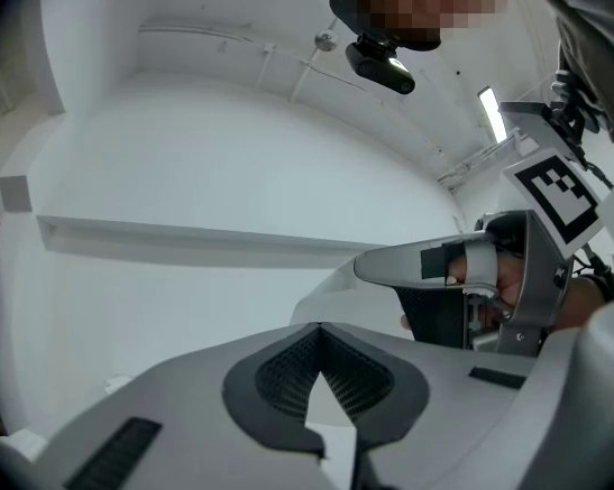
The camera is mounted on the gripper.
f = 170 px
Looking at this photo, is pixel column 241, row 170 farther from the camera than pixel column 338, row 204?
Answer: No
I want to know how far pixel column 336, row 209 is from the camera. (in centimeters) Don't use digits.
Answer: One hundred sixteen centimetres
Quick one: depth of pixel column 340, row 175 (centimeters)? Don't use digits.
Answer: One hundred thirty-two centimetres
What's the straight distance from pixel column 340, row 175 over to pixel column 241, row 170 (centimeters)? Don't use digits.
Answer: Seventy-nine centimetres
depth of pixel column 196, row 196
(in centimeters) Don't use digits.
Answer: Seventy-six centimetres
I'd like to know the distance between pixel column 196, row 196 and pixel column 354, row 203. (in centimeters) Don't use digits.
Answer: One hundred six centimetres
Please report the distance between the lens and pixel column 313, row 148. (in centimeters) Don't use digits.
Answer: One hundred thirty centimetres
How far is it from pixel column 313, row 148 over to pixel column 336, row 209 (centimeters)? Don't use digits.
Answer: Fifty-nine centimetres
